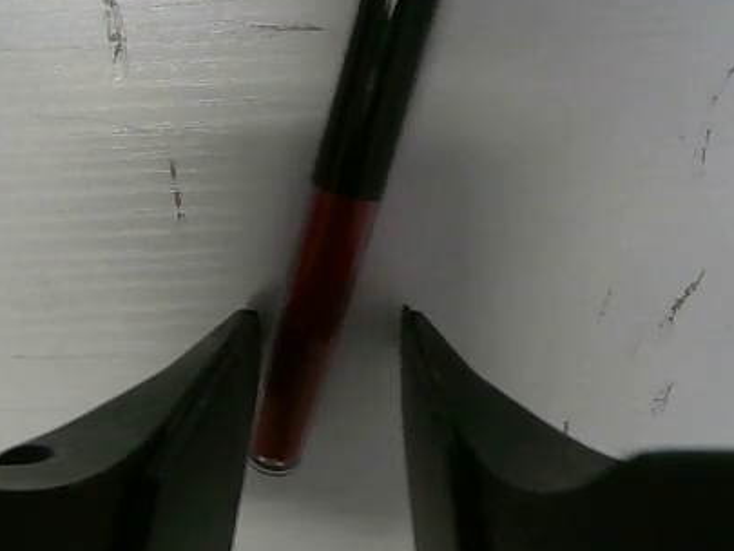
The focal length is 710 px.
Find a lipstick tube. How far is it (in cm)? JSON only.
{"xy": [343, 211], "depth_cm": 13.2}
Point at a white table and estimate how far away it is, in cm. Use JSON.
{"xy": [722, 38], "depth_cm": 12.8}
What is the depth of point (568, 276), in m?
0.15
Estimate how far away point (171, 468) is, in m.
0.08
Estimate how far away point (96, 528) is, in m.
0.06
